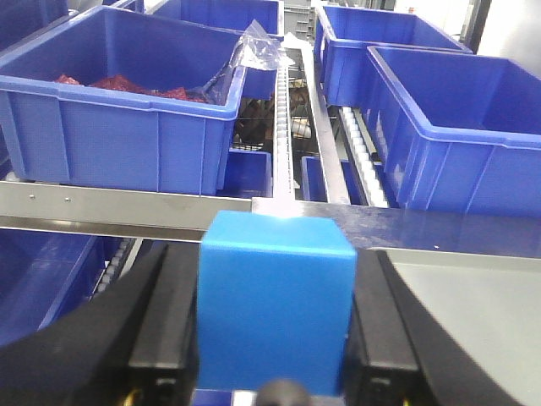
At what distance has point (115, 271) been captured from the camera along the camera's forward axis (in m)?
1.18

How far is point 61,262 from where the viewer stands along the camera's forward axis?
1168mm

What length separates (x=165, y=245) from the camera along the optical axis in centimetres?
11.6

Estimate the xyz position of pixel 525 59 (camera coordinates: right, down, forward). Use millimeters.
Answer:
(727, -346, 1162)

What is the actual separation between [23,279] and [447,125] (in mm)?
1154

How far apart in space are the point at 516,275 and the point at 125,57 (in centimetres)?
85.6

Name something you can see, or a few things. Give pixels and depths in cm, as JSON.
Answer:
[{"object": "shelf", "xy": [127, 206], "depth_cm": 65.3}, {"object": "blue block", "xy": [275, 304], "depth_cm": 9.4}]

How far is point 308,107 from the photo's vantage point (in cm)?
104.5

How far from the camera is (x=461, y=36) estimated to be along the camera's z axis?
4.165ft

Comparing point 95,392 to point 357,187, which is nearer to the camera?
point 95,392

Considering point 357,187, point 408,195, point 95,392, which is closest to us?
point 95,392

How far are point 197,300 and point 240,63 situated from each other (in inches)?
27.70

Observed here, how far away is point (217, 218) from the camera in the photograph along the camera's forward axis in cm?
10.4

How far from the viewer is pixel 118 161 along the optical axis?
0.61 metres

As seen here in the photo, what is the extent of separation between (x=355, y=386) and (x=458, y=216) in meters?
0.63

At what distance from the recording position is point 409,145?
2.203ft

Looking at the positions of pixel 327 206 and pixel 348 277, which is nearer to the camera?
pixel 348 277

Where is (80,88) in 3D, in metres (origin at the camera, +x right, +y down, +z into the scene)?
(-0.233, -0.126, 0.550)
